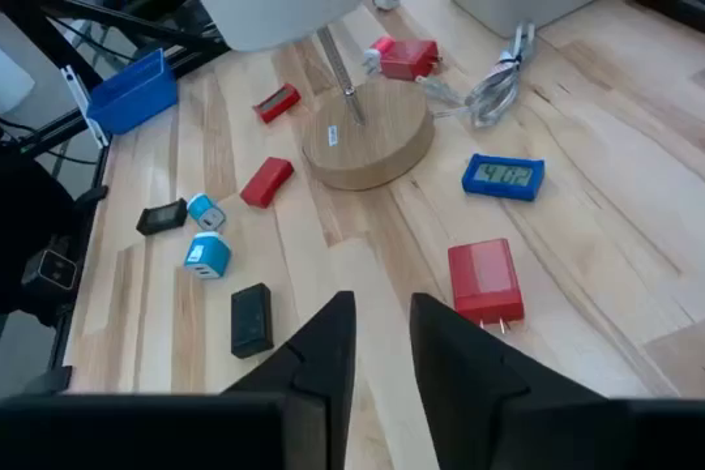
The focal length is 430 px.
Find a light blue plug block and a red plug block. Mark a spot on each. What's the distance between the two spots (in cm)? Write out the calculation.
Light blue plug block: at (208, 255), depth ≈ 42.0 cm
Red plug block: at (274, 170), depth ≈ 48.2 cm
Difference in the image plane ≈ 10.9 cm
Depth difference = 48.2 - 42.0 = 6.2 cm
Total distance = sqrt(difference in the image plane^2 + depth difference^2) = sqrt(10.9^2 + 6.2^2) = 12.5 cm
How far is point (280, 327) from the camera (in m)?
0.371
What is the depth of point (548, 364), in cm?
27.6
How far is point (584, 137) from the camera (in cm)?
37.6
